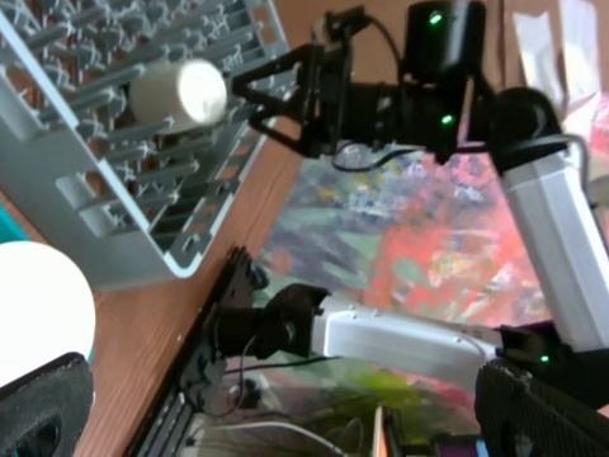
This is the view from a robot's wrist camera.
[request] What's the camera's distance to the small white cup (mm)? Tell me briefly.
[reply] Estimated at 383 mm.
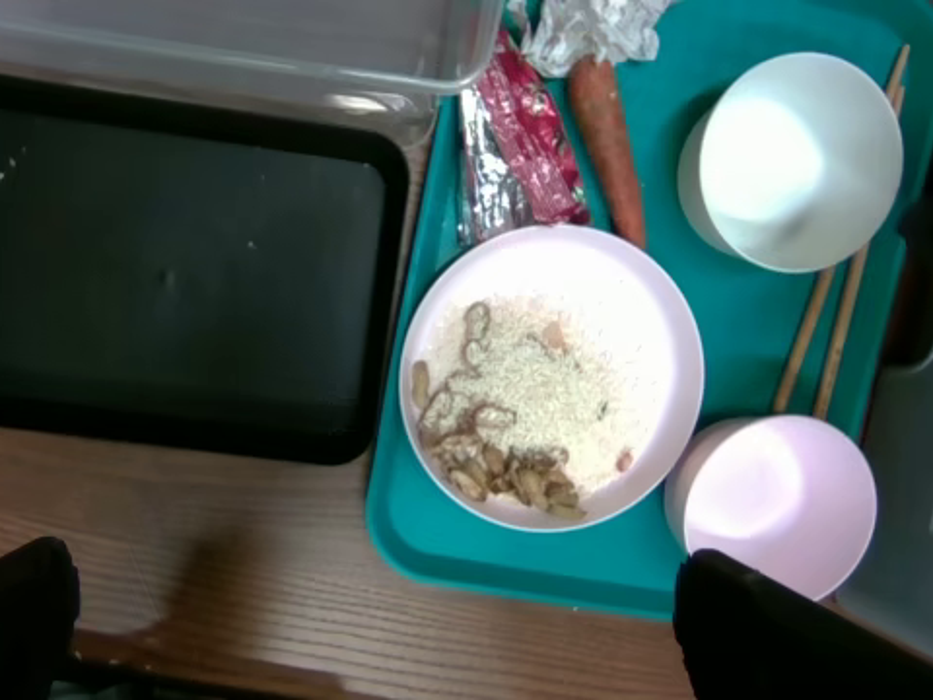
[request] What's the camera's distance to the teal tray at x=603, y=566 (mm)? Tell me briefly.
[reply] Estimated at 416 mm.
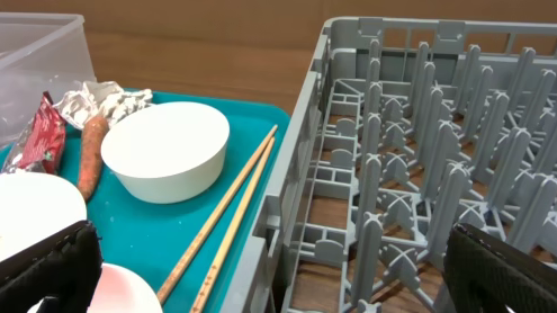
[request] What's the camera's distance to the silvery wrapper at x=100, y=98 (mm)? Tell me briefly.
[reply] Estimated at 447 mm.
